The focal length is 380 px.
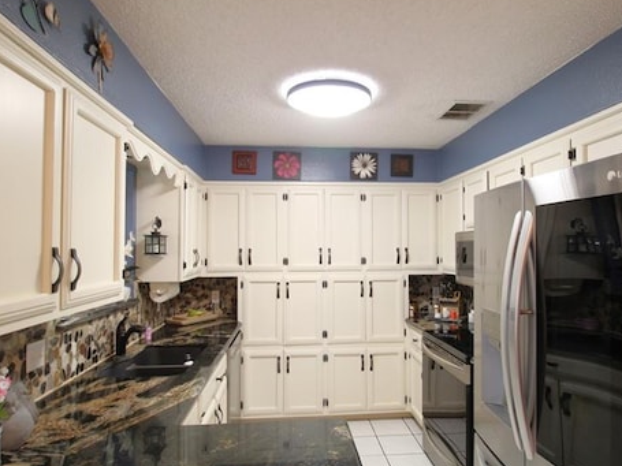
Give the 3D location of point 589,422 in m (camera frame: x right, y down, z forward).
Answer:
(0.89, 0.61, 1.17)

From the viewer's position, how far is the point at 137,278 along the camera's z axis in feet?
8.52

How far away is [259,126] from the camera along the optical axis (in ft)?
10.3

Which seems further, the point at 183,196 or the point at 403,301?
the point at 403,301

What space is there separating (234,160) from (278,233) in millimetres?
839

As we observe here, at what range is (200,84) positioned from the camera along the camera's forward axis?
7.65 feet

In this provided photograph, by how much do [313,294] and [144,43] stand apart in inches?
95.1

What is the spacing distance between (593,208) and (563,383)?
59 centimetres

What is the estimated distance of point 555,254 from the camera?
130cm

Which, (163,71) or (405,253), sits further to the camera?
(405,253)

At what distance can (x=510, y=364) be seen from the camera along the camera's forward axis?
1.41 m

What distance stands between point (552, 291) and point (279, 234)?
2.55 m

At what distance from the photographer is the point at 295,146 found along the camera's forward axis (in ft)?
12.3

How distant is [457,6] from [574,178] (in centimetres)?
86

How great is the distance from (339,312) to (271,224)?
1058mm

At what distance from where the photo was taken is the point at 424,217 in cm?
369

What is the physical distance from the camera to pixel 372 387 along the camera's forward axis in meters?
3.56

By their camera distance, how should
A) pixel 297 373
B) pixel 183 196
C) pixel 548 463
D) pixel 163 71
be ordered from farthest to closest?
pixel 297 373 > pixel 183 196 > pixel 163 71 > pixel 548 463

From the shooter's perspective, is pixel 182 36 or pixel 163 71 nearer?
pixel 182 36

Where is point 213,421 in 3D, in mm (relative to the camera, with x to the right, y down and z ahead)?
(-577, 1127, 2211)

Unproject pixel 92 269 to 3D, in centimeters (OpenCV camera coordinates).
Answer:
(-78, 13, 135)

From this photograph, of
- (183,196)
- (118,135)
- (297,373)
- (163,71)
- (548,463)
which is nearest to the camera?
(548,463)

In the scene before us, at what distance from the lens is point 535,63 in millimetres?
2043
